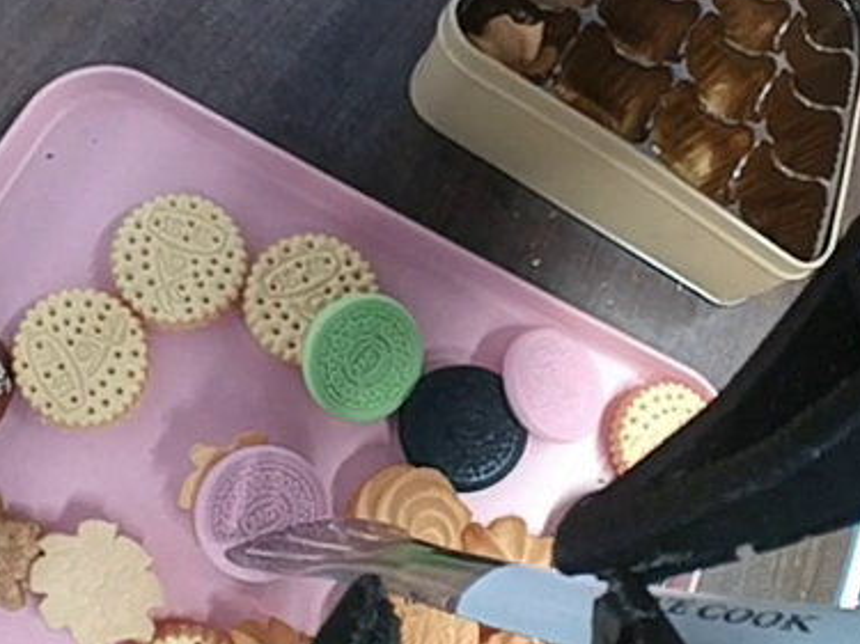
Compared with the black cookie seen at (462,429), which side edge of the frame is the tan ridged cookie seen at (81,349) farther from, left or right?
right
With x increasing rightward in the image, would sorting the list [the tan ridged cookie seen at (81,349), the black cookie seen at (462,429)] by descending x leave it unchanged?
no
